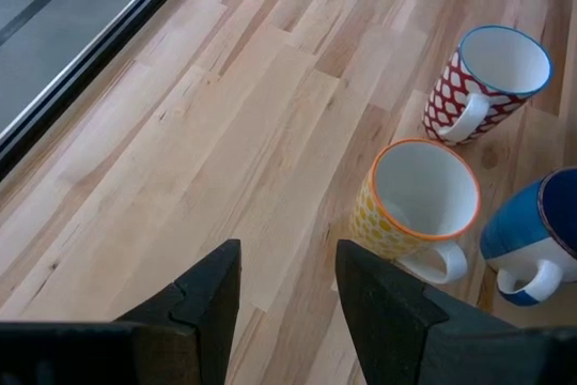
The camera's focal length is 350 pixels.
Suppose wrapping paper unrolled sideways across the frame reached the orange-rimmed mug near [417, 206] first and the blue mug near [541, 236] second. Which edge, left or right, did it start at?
left
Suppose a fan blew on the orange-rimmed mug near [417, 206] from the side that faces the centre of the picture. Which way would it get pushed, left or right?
right
